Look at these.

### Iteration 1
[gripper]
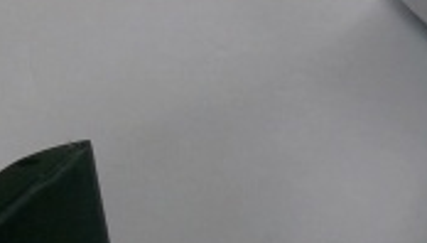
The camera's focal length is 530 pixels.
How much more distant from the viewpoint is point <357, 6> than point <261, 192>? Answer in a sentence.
The depth offset of point <357, 6> relative to point <261, 192> is 0.040 metres.
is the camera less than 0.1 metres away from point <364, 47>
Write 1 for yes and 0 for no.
0
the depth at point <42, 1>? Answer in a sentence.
The camera is separated from point <42, 1> by 0.199 metres.

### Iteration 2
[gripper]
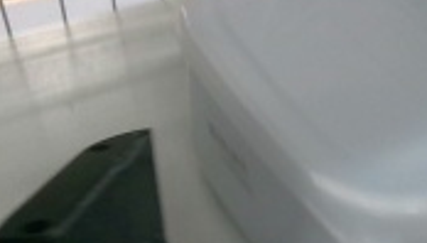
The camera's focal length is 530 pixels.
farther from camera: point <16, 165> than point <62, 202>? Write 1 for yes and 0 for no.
1

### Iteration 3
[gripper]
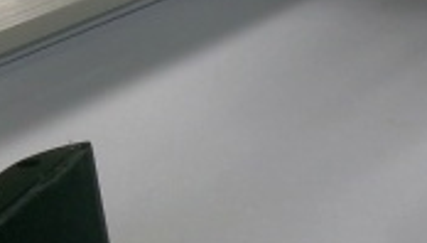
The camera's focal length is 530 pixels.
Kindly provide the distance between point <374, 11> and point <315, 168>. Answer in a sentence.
Point <374, 11> and point <315, 168> sit about 0.106 metres from each other.
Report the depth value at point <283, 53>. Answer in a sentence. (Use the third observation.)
Looking through the camera, point <283, 53> is about 0.236 metres away.
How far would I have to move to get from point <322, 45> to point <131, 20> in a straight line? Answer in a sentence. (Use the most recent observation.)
Taking depth into account, point <322, 45> and point <131, 20> are 0.089 metres apart.
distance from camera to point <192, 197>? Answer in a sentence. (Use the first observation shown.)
Point <192, 197> lies at roughly 0.147 metres from the camera.
